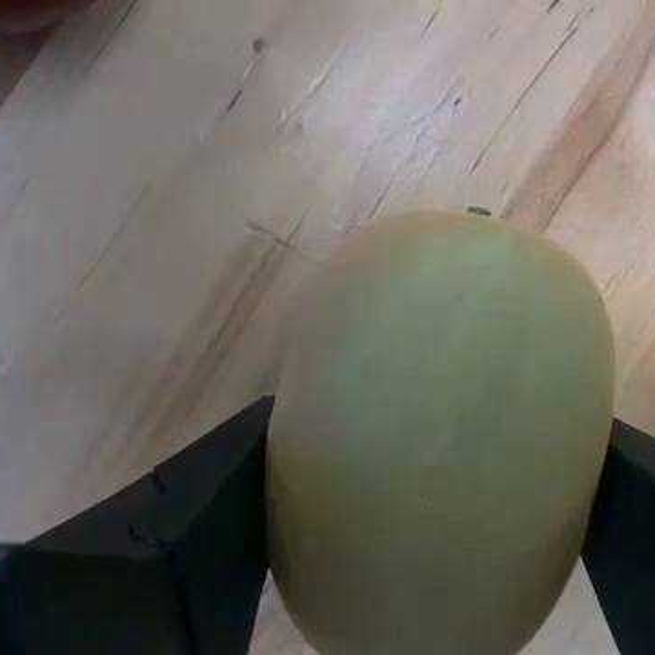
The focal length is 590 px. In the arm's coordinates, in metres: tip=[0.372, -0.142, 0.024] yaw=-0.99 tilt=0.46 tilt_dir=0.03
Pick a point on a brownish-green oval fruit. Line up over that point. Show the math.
Brownish-green oval fruit: pixel (439, 433)
Spot straight below the gripper: (418, 435)
Offset right in the picture ~ -0.009 m (measured parallel to the ground, though from here the point appears right of the landing spot)
Offset up in the picture ~ 0.005 m
Picture right, in the arm's axes = (cos(yaw), sin(yaw)) = (cos(-0.99), sin(-0.99)) = (0.549, -0.836)
Picture up, in the arm's axes = (-sin(yaw), cos(yaw)) = (0.836, 0.549)
Move = offset right * picture right + offset up * picture up = -0.009 * (0.549, -0.836) + 0.005 * (0.836, 0.549) = (-0.001, 0.010) m
New position = tip + move = (0.372, -0.142) + (-0.001, 0.010) = (0.371, -0.132) m
Distance to move = sqrt((-0.001)**2 + 0.010**2) = 0.010 m
Lined up before moving (within 0.02 m)? 0.010 < 0.02, so yes
